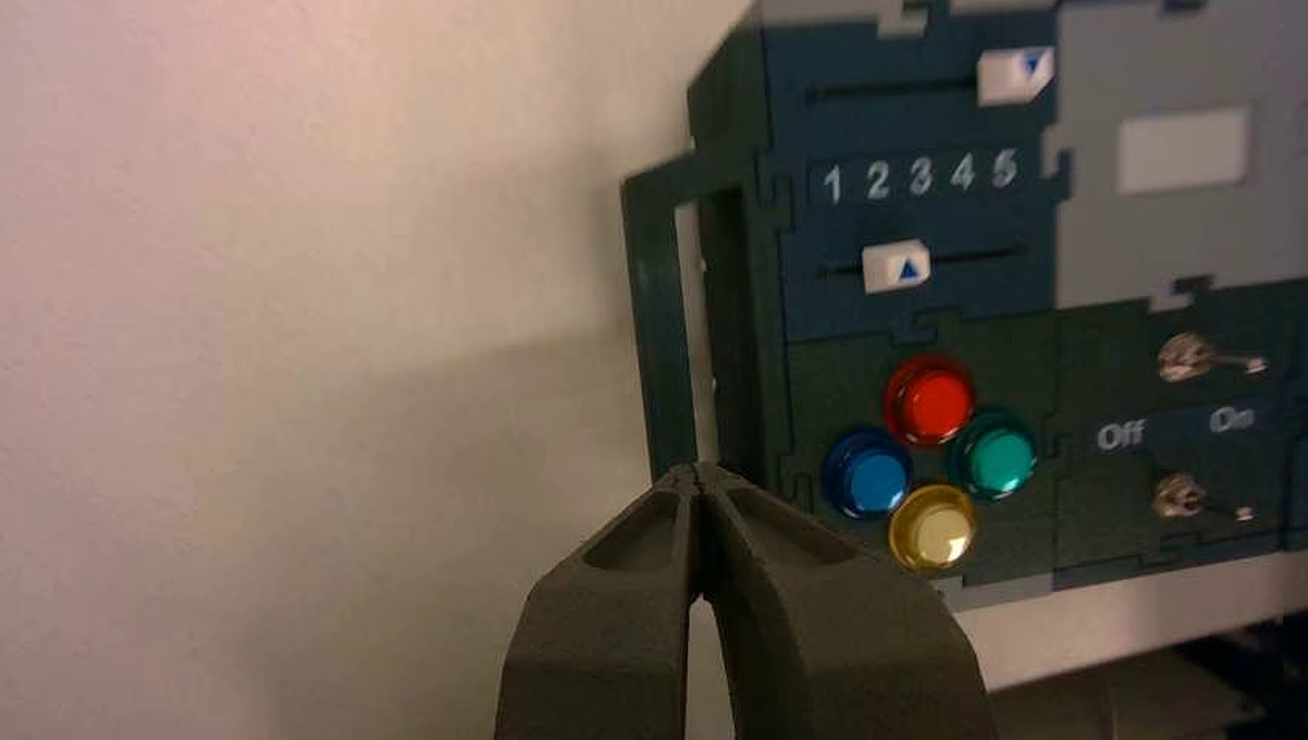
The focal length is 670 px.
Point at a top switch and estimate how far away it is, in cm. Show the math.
Position in the image: (1015, 70)
Edge pixels: (1014, 50), (1018, 104)
Size in the image = sqrt((1018 - 1014)**2 + (104 - 50)**2) = 54 px
True size ~ 1.6 cm
Depth = focal length * true size / size in the image = 670 * 1.6 / 54 = 19.9 cm
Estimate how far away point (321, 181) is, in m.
0.253
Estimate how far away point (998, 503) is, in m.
0.240
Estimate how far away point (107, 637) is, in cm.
28.0
